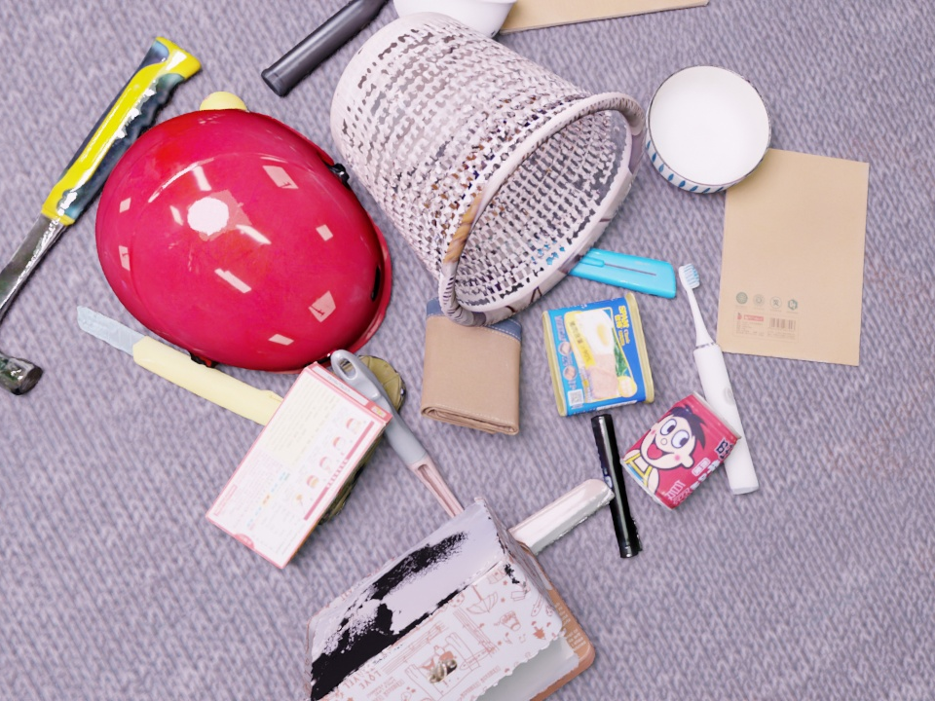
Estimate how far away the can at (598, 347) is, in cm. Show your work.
Edges: (585, 303), (606, 409)
Actual size across the view ≈ 9.8 cm
Size in pixels = √((606 - 585)² + (409 - 303)²) = 108 px
Focal length ≈ 890 px
Distance = focal length × actual size / size in pixels = 890 × 9.8 / 108 = 80.8 cm
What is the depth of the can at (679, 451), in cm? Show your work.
Edges: (642, 488), (716, 415)
Actual size across the view ≈ 9.4 cm
Size in pixels = √((716 - 642)² + (488 - 415)²) = 104 px
Distance = focal length × actual size / size in pixels = 890 × 9.4 / 104 = 80.4 cm
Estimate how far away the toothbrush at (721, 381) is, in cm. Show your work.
Edges: (683, 265), (745, 493)
Actual size across the view ≈ 22.3 cm
Size in pixels = √((745 - 683)² + (493 - 265)²) = 236 px
Distance = focal length × actual size / size in pixels = 890 × 22.3 / 236 = 84.1 cm
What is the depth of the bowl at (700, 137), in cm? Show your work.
Edges: (708, 65), (708, 193)
Actual size across the view ≈ 12.1 cm
Size in pixels = 193 - 65 = 128 px
Distance = focal length × actual size / size in pixels = 890 × 12.1 / 128 = 84.1 cm
